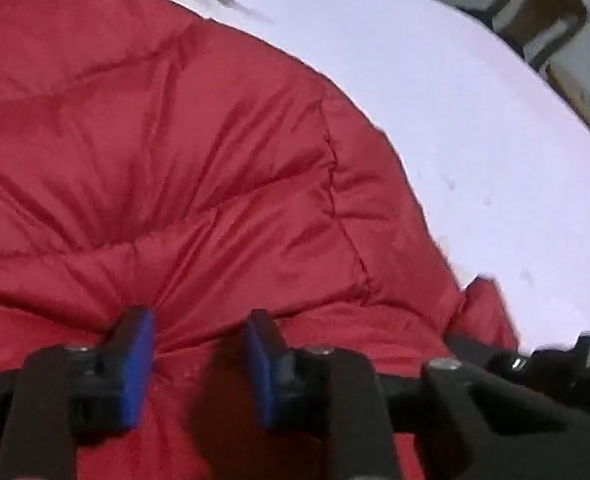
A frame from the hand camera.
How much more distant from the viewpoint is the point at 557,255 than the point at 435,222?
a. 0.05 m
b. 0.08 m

b

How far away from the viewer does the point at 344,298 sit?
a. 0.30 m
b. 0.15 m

b

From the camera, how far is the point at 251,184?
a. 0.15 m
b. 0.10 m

a

